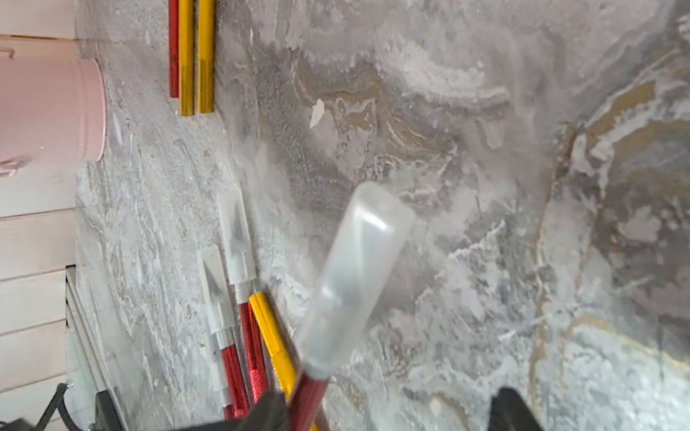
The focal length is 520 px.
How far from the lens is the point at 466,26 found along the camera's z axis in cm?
13.4

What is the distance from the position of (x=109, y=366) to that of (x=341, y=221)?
1.501ft

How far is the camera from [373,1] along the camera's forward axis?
0.16 metres

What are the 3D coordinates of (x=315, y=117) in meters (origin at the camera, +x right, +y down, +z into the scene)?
(-0.011, -0.037, 0.202)

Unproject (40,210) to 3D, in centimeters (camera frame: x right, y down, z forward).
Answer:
(-36.7, -1.3, 67.9)

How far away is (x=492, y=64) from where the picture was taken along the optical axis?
0.423ft

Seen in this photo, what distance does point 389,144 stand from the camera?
169 millimetres

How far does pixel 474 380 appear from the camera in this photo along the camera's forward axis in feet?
0.50

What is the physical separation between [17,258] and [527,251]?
0.71 metres

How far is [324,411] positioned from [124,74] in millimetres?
312

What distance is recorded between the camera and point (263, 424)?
91 millimetres

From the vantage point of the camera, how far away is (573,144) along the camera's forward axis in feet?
0.38

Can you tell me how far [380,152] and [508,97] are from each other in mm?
55

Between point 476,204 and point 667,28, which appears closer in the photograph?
point 667,28

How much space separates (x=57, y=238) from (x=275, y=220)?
0.57 metres

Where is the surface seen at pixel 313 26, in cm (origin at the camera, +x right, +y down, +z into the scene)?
(-1.2, -6.9, 19.5)

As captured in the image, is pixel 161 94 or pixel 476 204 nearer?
pixel 476 204

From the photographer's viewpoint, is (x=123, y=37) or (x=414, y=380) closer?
(x=414, y=380)

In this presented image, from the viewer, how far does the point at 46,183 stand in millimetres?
669

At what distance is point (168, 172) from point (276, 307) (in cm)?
15.0

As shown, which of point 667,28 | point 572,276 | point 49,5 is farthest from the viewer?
point 49,5

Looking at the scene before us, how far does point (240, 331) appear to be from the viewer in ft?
0.93

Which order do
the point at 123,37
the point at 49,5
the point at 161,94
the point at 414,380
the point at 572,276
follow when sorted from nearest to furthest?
the point at 572,276
the point at 414,380
the point at 161,94
the point at 123,37
the point at 49,5
